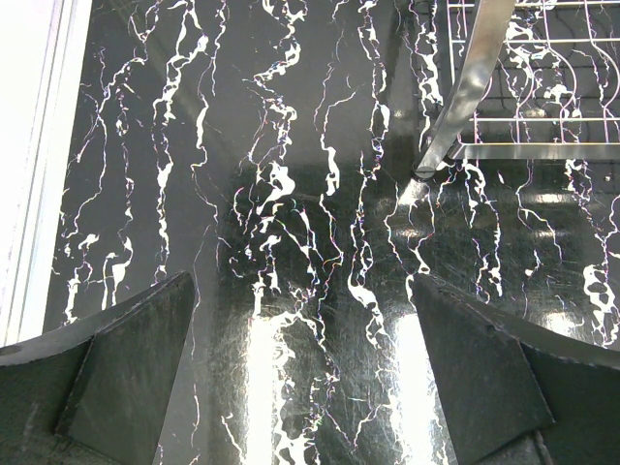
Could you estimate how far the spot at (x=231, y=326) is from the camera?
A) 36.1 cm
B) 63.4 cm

A

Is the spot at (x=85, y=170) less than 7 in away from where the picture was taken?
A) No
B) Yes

A

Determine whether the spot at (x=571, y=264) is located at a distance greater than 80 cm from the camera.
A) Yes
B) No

B

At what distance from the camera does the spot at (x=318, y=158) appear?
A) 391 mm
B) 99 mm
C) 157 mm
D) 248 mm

A

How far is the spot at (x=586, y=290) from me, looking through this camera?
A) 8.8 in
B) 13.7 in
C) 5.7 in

B

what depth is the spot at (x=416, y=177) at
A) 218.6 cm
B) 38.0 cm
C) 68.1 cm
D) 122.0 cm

B

